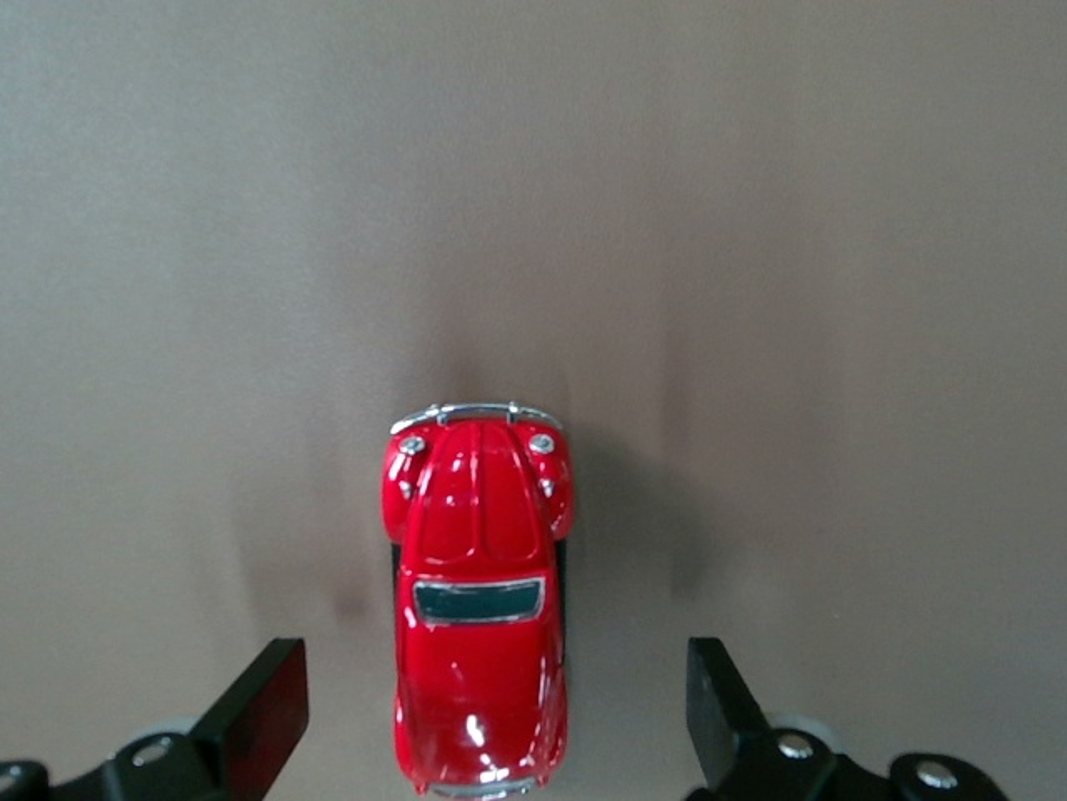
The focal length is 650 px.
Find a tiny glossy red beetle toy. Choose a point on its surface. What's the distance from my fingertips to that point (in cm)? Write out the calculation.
Where the fingertips would meet: at (498, 652), depth ~ 16.4 cm
Tiny glossy red beetle toy: at (479, 603), depth ~ 13.8 cm
Ahead = object depth - fingertip depth = 13.8 - 16.4 = -2.6 cm
Right of the fingertips ~ -0.2 cm
Down from the fingertips ~ -2.0 cm
Straight-line distance = sqrt(ahead**2 + right**2 + down**2) = sqrt((-2.6)**2 + (-0.2)**2 + (-2.0)**2) = 3.3 cm
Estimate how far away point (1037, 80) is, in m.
0.163
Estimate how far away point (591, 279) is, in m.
0.162
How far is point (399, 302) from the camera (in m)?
0.159
